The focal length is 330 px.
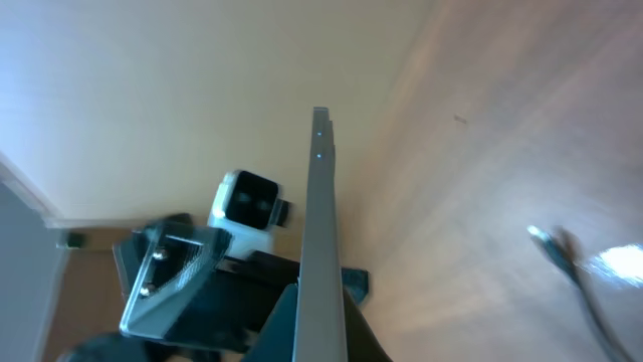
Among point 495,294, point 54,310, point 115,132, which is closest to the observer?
point 495,294

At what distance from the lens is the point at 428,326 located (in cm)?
44.7

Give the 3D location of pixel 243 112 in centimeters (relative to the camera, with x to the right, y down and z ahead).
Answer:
(-13.7, -12.5, 59.9)

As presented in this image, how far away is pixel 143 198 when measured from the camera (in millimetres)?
842

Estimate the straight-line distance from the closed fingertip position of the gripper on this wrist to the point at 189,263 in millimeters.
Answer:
121

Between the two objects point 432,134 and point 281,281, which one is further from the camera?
point 432,134

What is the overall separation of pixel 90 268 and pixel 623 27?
3.822ft

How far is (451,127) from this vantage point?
1.350ft

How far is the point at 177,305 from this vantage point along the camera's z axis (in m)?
0.16

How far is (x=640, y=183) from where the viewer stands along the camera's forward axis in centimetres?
20.7

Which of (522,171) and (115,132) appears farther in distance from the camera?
(115,132)

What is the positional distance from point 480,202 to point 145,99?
0.54 metres

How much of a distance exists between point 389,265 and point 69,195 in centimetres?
78.5

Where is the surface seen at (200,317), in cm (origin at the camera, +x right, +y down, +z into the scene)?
(-7.3, 8.4, 20.0)

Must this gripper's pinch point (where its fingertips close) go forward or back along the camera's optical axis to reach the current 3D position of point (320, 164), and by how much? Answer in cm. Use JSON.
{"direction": "forward", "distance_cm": 2.4}

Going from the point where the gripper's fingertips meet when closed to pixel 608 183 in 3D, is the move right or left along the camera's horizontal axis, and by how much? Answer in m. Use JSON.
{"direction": "right", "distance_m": 0.203}

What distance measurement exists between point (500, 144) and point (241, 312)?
28.8 centimetres

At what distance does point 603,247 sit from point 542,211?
5.5 centimetres

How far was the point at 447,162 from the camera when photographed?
0.42 metres

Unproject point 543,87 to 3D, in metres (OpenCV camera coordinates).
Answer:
(0.195, -0.080, 0.279)

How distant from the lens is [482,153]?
0.35m

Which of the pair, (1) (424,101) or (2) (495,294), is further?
(1) (424,101)

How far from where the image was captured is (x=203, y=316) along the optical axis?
201mm

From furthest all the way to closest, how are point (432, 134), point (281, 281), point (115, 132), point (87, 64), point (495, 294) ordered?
point (115, 132) → point (87, 64) → point (432, 134) → point (495, 294) → point (281, 281)

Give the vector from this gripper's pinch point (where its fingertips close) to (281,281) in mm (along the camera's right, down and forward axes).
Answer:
(-26, 38, 140)

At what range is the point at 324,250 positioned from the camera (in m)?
0.09

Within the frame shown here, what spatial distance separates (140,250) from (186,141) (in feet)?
1.37
